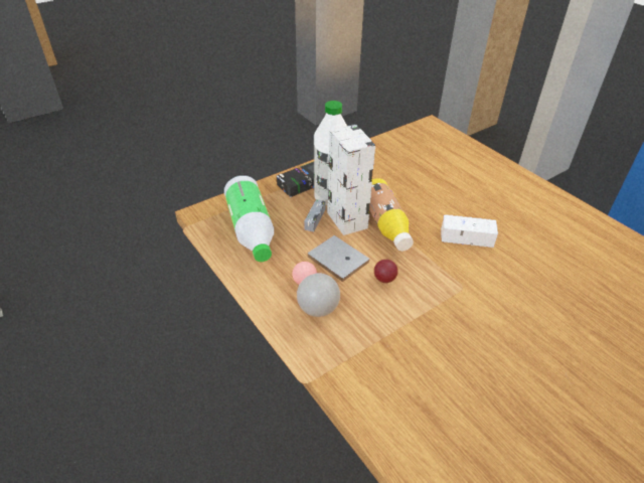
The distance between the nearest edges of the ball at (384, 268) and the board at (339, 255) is 3 cm.
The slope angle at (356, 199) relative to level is 90°.
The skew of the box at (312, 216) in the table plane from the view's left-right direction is 72°.
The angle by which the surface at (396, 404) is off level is 0°.
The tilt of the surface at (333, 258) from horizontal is 0°.
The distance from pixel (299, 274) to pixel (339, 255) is 10 cm.
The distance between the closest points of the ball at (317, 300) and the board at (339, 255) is 4 cm.
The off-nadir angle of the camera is 48°.
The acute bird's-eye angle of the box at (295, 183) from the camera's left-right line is 36°.
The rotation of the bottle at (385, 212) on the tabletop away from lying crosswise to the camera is 76°.
